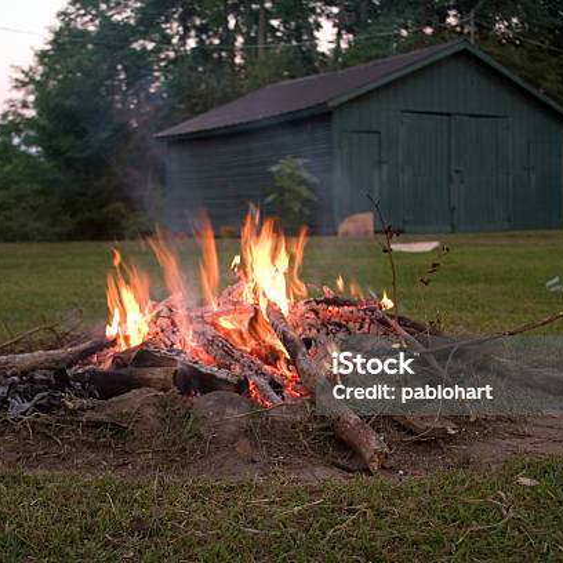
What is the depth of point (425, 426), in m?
3.879
